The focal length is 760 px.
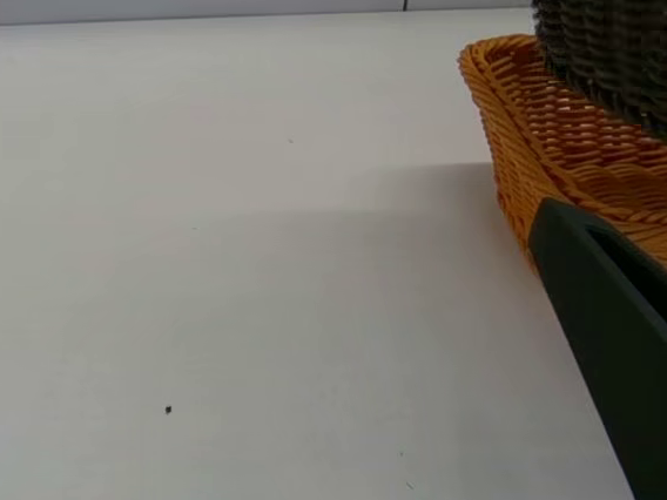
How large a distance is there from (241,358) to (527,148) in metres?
0.175

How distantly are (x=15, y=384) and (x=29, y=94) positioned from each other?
12.21 inches

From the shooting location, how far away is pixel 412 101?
603 mm

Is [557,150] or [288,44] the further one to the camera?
[288,44]

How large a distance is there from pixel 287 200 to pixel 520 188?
0.147 meters

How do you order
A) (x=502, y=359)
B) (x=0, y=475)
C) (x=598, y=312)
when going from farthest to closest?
(x=502, y=359) > (x=0, y=475) > (x=598, y=312)

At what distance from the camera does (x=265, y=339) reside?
39.7cm

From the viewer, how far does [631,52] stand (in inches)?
12.87

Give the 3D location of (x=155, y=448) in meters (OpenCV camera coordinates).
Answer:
(-0.082, 0.091, 0.337)

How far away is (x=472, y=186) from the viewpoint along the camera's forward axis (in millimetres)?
520

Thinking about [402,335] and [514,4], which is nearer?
[402,335]

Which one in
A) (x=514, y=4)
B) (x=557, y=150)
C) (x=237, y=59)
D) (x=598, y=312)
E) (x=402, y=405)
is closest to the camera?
(x=598, y=312)

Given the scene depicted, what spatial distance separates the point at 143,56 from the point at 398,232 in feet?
0.997

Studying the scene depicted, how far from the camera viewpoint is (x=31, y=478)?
319 mm

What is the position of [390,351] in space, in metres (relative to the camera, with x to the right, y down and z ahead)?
(0.027, 0.052, 0.399)

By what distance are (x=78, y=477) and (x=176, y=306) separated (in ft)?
0.379

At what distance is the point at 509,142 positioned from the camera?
1.347 ft

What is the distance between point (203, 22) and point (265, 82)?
0.436 ft

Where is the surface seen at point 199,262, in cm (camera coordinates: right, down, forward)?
(-8.0, 0.7, 43.9)

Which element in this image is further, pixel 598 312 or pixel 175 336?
pixel 175 336

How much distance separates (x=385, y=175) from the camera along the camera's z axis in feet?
1.716

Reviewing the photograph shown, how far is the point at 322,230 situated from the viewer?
472 millimetres

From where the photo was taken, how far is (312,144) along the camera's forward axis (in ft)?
1.793
